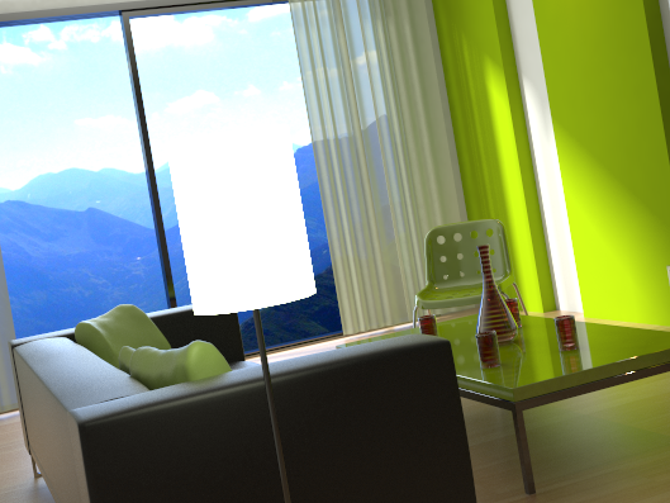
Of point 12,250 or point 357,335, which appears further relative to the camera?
point 12,250

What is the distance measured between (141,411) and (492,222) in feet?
11.6

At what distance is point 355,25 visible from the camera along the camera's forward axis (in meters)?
7.80

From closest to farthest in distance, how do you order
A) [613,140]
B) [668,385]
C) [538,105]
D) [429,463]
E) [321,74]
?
1. [429,463]
2. [668,385]
3. [613,140]
4. [538,105]
5. [321,74]

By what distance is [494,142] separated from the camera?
7640mm

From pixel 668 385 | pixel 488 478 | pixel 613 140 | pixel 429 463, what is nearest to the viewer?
pixel 429 463

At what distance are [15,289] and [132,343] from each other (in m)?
8.72

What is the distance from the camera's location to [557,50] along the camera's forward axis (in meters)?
6.68

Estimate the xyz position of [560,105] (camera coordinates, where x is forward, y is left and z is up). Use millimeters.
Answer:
(6773, -1378, 888)

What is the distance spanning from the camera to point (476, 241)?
19.9 ft

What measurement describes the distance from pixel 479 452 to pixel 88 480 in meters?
1.89

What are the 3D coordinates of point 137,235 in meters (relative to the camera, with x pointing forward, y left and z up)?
(13.62, 2.37, 0.20)

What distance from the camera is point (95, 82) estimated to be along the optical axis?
13.5 meters

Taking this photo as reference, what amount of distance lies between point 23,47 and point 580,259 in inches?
334

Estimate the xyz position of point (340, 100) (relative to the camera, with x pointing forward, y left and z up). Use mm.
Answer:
(7758, -36, 1047)

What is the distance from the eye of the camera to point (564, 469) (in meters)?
3.85

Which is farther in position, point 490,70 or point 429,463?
point 490,70

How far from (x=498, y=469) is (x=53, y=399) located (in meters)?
1.57

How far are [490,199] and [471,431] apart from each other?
11.4 feet

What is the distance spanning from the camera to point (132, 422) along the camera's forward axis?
2.79 metres

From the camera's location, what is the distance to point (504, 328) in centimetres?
441

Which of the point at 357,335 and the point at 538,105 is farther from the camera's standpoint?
the point at 357,335

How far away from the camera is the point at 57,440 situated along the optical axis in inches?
136
